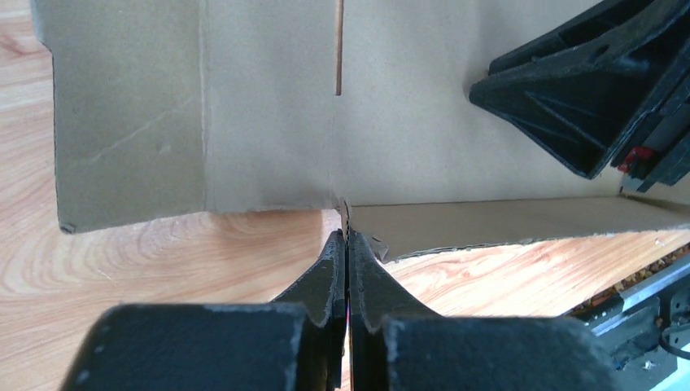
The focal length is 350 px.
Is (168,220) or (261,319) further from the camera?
(168,220)

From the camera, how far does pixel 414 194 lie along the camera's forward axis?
209mm

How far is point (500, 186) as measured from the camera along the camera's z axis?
227 millimetres

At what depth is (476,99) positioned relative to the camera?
20.6 cm

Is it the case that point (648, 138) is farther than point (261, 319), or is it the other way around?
point (648, 138)

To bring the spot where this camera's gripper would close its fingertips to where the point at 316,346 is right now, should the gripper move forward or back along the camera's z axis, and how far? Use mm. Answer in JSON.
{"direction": "back", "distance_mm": 107}

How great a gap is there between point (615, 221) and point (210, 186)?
23.6 centimetres

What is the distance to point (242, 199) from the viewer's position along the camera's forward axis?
0.177m

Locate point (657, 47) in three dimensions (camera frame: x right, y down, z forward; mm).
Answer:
(106, -52, 121)

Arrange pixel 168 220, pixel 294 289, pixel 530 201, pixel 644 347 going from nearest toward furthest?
pixel 294 289 < pixel 168 220 < pixel 530 201 < pixel 644 347

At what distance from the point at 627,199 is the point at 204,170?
0.287 meters

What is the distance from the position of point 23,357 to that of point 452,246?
203 mm

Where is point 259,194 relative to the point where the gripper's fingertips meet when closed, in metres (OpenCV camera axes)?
(-0.045, -0.020, 0.029)

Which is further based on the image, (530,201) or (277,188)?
(530,201)

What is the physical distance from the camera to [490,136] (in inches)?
8.65

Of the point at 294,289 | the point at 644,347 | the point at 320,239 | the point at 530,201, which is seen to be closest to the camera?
the point at 294,289

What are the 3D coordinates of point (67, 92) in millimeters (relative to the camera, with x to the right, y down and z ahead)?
(-118, -44, 144)

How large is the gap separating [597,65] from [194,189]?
0.593 feet

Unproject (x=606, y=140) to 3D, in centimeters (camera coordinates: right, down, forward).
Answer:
(11.7, -2.7, 15.9)

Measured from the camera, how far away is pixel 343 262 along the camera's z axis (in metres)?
0.110

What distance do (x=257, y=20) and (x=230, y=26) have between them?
1.3 cm

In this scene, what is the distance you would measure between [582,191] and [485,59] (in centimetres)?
12.1

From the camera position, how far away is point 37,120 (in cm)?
14.4

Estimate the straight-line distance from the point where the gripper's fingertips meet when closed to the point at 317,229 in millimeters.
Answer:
51

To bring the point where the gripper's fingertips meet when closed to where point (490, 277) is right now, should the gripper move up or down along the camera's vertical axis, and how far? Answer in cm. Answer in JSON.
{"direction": "down", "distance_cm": 3.9}

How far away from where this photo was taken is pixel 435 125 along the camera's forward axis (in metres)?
0.206

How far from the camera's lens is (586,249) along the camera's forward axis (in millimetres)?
285
